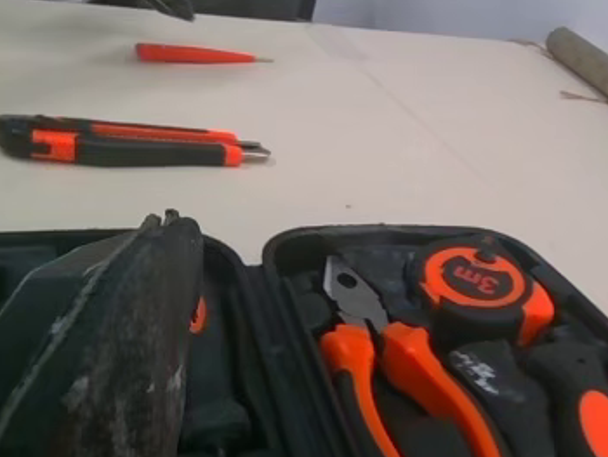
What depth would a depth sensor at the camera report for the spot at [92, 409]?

2.6 inches from the camera.

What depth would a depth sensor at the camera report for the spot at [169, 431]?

3.4 inches from the camera.

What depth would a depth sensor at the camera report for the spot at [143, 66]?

21.7 inches from the camera.

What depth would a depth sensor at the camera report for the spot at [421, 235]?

13.2 inches from the camera.

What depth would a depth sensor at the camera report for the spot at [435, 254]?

12.5 inches from the camera.

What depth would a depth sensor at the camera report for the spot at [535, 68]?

30.3 inches from the camera.

